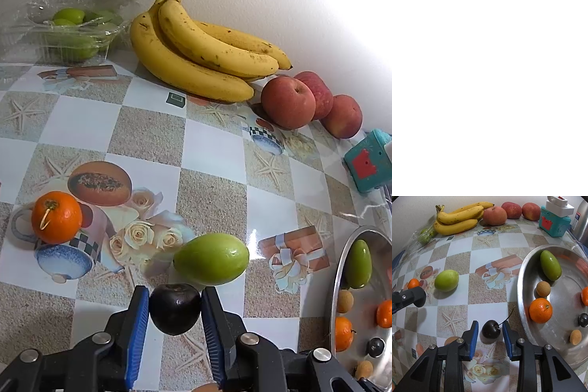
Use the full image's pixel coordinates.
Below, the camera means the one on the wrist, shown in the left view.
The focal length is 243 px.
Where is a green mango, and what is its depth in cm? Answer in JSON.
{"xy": [211, 258], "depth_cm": 16.0}
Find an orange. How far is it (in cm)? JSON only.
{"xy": [56, 216], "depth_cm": 14.3}
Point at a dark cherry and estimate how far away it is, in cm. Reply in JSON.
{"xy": [175, 308], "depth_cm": 11.9}
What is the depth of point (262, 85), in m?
0.313
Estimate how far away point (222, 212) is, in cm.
21.1
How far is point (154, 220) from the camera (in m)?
0.194
